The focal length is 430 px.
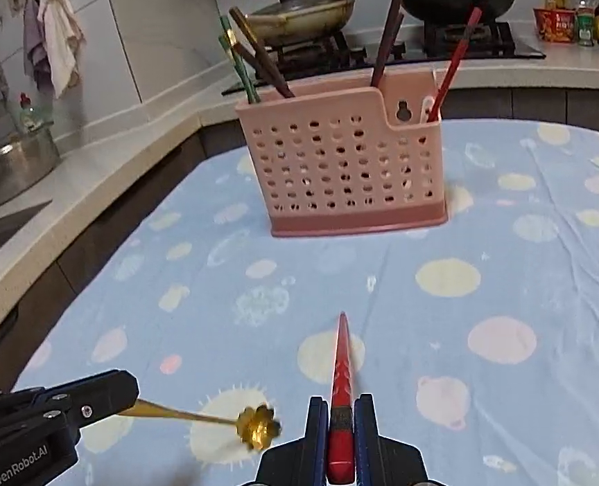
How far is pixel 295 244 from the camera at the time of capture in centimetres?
43.7

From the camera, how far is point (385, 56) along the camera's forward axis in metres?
0.373

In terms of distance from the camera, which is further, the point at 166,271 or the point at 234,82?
the point at 234,82

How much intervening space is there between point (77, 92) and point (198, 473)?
3.441ft

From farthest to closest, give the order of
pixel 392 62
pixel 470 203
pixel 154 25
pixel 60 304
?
1. pixel 154 25
2. pixel 392 62
3. pixel 60 304
4. pixel 470 203

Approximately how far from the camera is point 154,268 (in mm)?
467

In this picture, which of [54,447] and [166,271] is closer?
[54,447]

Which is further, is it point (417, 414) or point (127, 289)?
point (127, 289)

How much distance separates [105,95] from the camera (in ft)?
3.150

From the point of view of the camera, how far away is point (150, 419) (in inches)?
11.16

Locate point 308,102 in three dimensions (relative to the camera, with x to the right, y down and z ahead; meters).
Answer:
(0.006, -0.124, 0.364)

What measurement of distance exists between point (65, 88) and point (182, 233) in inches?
26.36

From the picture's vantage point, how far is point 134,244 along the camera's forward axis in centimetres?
53.5

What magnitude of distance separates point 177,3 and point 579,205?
1172 mm

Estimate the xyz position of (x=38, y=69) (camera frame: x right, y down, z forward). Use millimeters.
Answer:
(-668, -463, 886)

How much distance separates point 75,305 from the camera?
451 mm

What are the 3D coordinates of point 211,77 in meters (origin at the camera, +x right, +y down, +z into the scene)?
(-0.282, -0.525, 1.262)

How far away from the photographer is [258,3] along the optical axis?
129.7 cm

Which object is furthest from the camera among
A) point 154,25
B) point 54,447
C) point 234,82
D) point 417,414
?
point 234,82

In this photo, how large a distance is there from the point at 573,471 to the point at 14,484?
0.254m

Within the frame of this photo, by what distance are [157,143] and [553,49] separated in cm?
96.4

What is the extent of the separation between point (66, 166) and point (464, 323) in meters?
0.923

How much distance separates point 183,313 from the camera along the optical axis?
0.382 m
